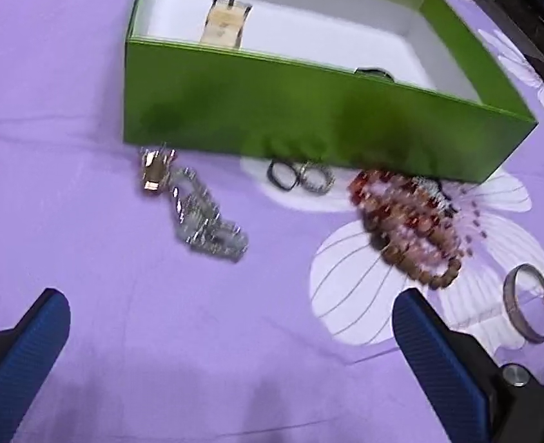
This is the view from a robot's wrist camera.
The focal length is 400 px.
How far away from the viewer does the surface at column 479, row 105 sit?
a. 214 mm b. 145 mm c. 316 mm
a
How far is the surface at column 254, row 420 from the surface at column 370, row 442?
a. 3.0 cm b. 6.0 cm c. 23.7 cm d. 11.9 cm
b
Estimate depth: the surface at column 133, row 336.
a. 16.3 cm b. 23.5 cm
a
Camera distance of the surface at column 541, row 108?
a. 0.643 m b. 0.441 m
b
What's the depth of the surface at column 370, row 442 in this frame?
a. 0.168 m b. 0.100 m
a
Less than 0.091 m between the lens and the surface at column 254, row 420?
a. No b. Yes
a
